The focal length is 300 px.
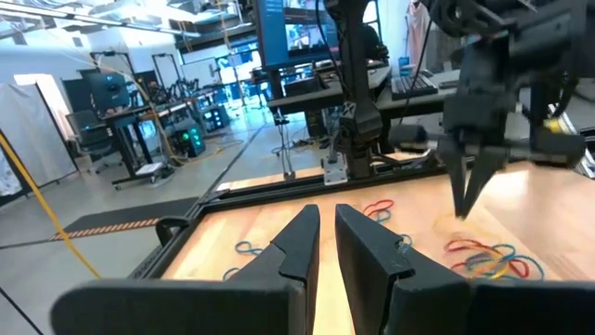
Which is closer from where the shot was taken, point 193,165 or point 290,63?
point 290,63

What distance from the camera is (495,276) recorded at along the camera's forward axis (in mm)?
344

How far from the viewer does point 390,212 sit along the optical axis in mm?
527

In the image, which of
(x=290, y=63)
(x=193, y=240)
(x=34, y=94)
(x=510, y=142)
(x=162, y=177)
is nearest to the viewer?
(x=510, y=142)

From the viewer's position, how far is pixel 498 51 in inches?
13.14

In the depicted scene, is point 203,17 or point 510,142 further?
point 203,17

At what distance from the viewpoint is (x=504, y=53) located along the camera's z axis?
32.9cm

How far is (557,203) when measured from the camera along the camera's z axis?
448 mm

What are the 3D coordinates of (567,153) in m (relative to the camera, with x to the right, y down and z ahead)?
(0.254, -0.014, 0.280)

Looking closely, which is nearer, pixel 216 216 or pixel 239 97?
pixel 216 216

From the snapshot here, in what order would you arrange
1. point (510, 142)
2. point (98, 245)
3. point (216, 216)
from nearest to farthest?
point (510, 142) → point (216, 216) → point (98, 245)

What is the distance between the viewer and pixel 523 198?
476 millimetres

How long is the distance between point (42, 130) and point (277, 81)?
4894 mm

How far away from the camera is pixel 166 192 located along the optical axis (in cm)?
346.2

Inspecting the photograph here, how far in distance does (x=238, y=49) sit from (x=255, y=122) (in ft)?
3.99

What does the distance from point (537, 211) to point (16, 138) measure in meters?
5.65

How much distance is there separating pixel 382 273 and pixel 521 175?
0.62m

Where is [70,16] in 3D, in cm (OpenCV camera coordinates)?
(-329.5, -219.3, 436.9)

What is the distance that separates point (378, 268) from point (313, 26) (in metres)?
1.42

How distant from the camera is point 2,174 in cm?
403.0

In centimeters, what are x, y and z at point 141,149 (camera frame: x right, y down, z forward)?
(-226.9, -26.5, 439.5)

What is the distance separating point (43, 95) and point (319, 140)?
13.593ft

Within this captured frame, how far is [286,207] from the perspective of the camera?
631mm
